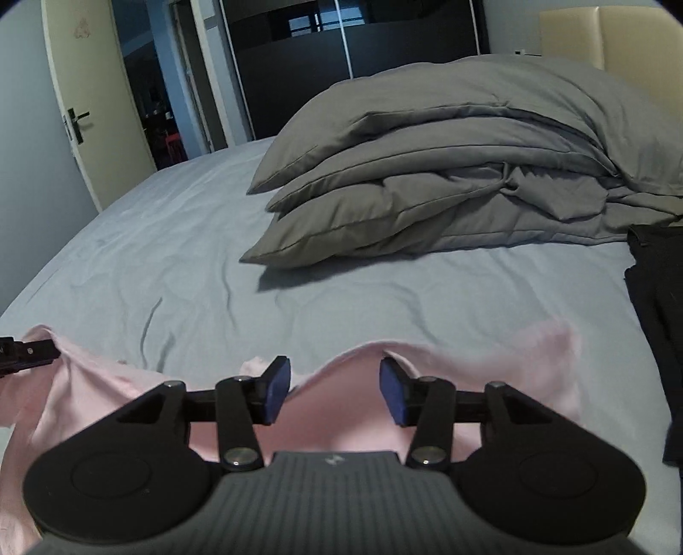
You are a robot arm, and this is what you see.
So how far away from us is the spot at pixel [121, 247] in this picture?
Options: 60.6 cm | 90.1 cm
60.6 cm
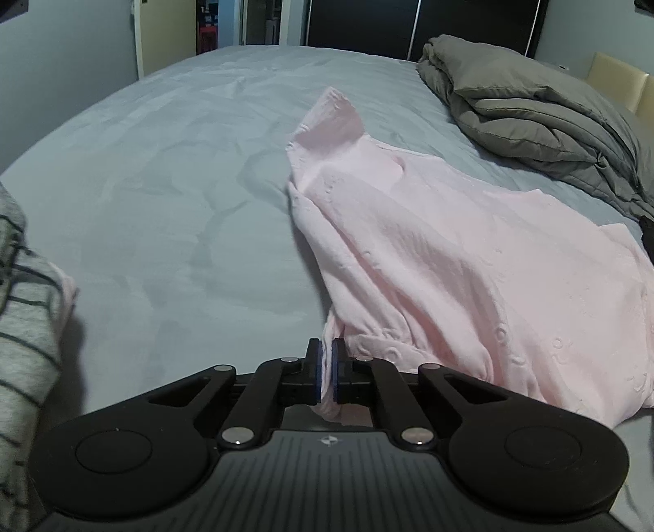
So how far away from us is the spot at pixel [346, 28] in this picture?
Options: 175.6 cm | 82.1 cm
175.6 cm
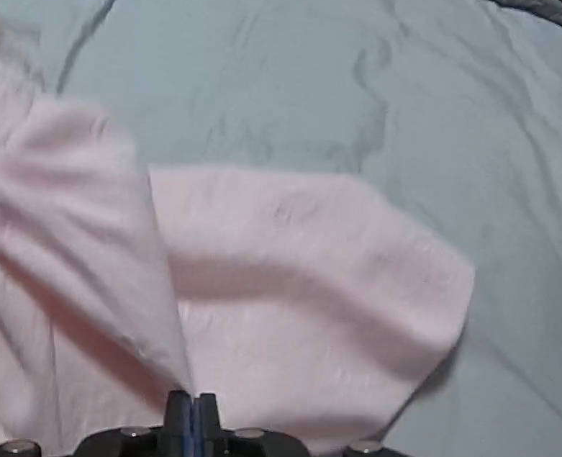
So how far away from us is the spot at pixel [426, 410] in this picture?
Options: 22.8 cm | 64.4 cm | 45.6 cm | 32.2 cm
22.8 cm
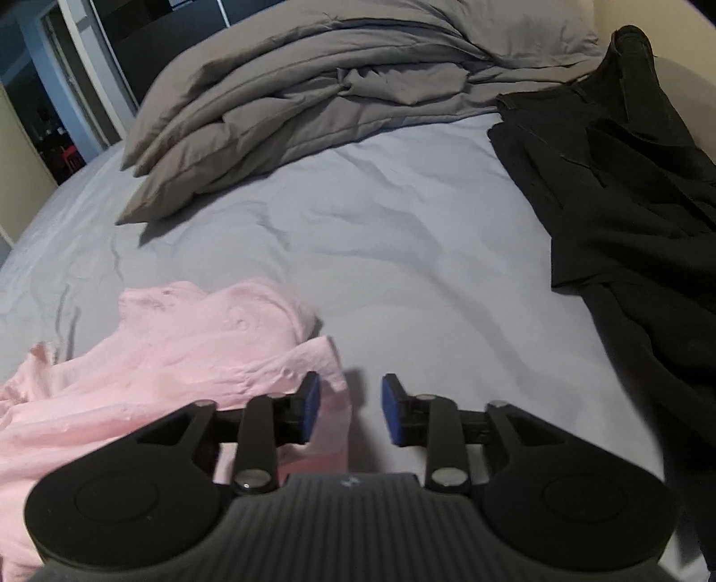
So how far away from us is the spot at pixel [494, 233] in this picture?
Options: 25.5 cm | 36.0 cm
25.5 cm
